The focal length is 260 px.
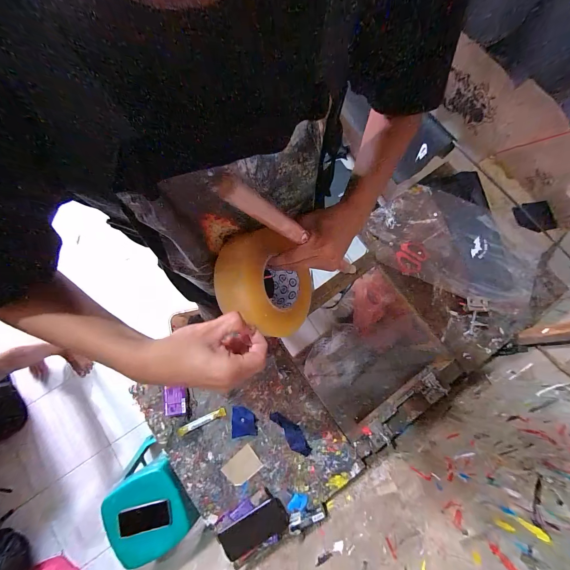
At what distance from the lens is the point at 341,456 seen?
0.705 m

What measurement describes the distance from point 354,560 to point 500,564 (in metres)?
0.259

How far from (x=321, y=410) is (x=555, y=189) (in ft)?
3.366

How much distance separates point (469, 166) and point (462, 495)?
3.136ft

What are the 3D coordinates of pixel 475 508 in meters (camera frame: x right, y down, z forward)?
(0.342, 0.402, 0.459)

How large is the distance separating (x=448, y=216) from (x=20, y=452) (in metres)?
2.216

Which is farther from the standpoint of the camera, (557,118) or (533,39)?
(557,118)

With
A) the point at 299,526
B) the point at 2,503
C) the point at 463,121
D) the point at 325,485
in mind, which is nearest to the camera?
the point at 299,526

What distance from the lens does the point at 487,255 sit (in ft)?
2.697

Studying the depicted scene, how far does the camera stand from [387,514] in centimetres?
55.3

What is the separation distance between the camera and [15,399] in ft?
4.228

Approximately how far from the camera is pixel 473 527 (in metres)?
0.435

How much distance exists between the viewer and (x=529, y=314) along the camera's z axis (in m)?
0.789

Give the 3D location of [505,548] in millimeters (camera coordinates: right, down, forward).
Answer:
(333, 399, 387)

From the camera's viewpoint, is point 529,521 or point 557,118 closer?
point 529,521

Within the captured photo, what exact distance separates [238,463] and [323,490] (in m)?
0.243

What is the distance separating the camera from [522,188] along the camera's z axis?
2.927 feet

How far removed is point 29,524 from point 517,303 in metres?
2.322

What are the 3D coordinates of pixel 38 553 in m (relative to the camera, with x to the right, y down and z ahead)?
(-1.158, 1.262, 1.166)

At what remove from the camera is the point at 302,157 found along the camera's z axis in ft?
0.853

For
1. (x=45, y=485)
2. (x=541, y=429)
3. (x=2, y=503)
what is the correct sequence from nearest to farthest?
(x=541, y=429)
(x=2, y=503)
(x=45, y=485)

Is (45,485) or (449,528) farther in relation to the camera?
(45,485)

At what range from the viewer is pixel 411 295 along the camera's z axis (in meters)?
0.795
